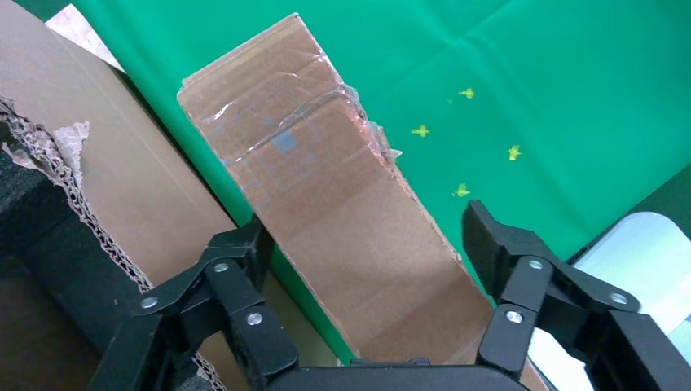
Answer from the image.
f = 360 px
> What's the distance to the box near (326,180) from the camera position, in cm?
about 12.4 cm
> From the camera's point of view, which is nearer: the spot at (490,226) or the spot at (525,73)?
the spot at (490,226)
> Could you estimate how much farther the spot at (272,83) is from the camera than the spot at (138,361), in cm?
about 4.4 cm
